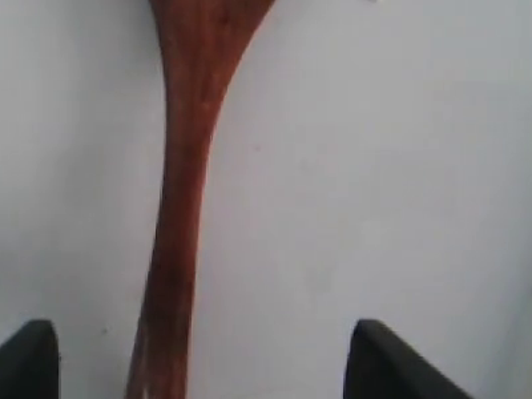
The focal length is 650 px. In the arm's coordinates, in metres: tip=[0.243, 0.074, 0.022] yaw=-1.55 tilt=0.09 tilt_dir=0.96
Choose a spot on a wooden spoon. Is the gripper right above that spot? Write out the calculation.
Wooden spoon: at (184, 216)
Spot straight below the gripper: (213, 297)
Error right in the picture ≈ -0.007 m
Error up in the picture ≈ 0.023 m
Picture right, in the arm's axes = (cos(yaw), sin(yaw)) = (cos(-1.55), sin(-1.55)) = (0.021, -1.000)
Picture up, in the arm's axes = (-sin(yaw), cos(yaw)) = (1.000, 0.021)
Move = error right · picture right + error up · picture up = -0.007 · (0.021, -1.000) + 0.023 · (1.000, 0.021) = (0.023, 0.007) m
Target = tip + move = (0.243, 0.074) + (0.023, 0.007) = (0.266, 0.081) m
Length of the move = √(0.023² + 0.007²) = 0.024 m
Lined up (within 0.02 m)? 0.024 ≥ 0.02, so no
